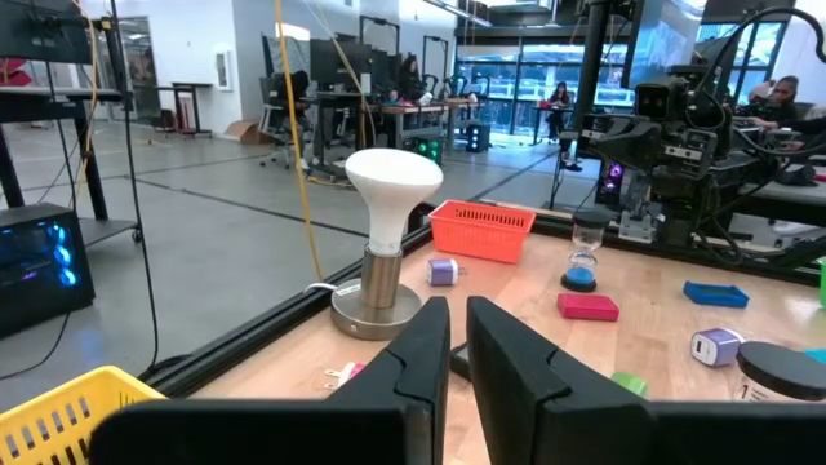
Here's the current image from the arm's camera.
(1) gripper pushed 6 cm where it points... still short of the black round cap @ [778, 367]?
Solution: Yes
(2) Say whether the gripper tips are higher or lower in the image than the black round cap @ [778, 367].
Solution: In the image, the gripper tips appear higher than the black round cap @ [778, 367].
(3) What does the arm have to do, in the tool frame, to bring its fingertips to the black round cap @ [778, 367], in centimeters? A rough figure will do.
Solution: Measured from the fingertips in the end effector's frame, the black round cap @ [778, 367] lies 20 cm to the right, 10 cm down and 10 cm forward.
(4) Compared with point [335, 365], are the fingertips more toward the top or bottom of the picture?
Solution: The fingertips are nearer the top of the picture than point [335, 365].
